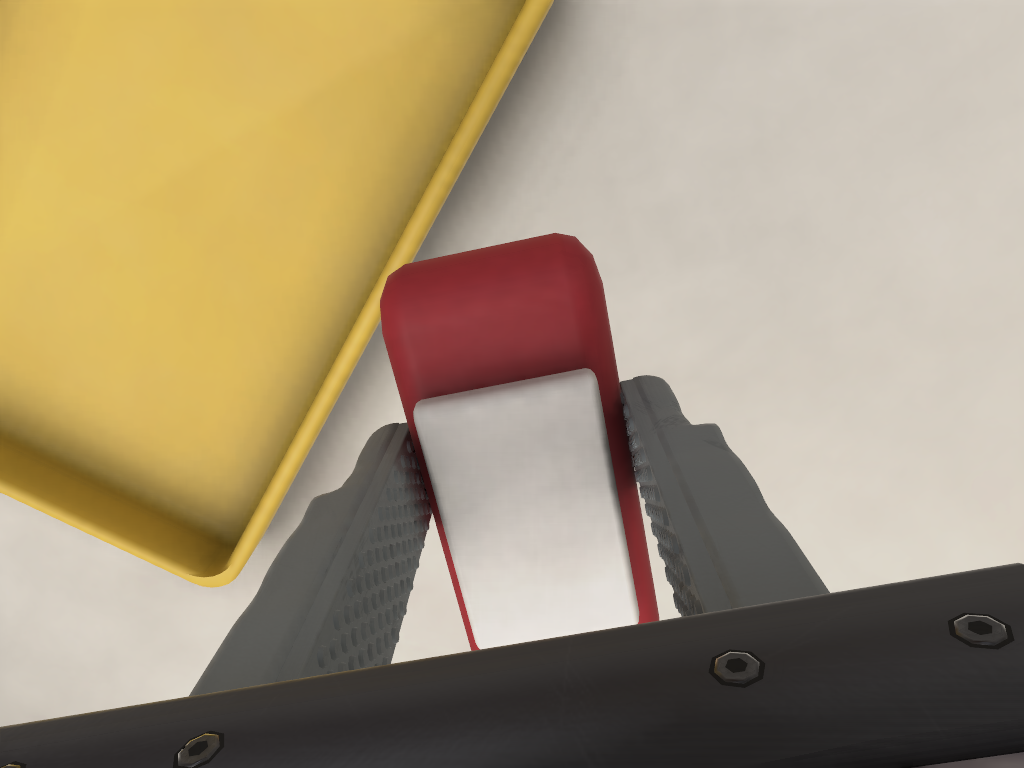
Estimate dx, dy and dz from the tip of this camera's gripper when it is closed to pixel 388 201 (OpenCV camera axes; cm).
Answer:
(-6.0, -10.0, 15.2)

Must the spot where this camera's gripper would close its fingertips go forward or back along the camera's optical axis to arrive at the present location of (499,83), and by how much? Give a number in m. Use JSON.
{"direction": "forward", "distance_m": 0.103}

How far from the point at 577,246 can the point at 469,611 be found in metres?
0.089

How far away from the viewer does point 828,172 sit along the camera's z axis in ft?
1.116

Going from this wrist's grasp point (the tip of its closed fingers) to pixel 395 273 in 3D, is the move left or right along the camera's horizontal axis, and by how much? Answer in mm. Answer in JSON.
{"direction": "left", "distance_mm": 30}

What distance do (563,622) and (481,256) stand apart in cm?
8.8

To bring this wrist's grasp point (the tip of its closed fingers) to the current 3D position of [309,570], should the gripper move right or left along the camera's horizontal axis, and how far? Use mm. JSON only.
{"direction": "left", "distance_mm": 36}

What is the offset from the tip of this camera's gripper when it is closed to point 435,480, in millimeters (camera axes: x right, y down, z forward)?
(-20, 6, -24)

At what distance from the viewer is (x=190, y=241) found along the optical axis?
34.5cm

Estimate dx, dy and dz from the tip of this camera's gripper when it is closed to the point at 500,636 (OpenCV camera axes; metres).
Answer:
(-0.006, 0.045, -0.010)

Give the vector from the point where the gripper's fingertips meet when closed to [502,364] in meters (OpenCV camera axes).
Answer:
(-0.005, -0.020, -0.025)

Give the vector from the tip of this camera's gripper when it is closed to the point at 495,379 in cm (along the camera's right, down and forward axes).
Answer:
(-0.7, -1.6, -2.4)

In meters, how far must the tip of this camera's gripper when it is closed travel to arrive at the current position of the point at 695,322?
0.206

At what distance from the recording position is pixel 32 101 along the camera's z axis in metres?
0.325

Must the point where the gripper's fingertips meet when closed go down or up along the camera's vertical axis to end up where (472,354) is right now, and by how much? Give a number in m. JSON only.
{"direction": "up", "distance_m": 0.022}

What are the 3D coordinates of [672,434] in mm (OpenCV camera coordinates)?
(31, 10, 140)

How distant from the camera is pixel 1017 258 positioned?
35.2 centimetres

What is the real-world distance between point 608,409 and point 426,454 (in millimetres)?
42

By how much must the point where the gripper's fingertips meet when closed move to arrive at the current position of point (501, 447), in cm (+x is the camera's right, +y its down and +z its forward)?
(-0.5, -0.1, -2.7)

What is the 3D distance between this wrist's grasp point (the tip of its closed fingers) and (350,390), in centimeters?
21.3
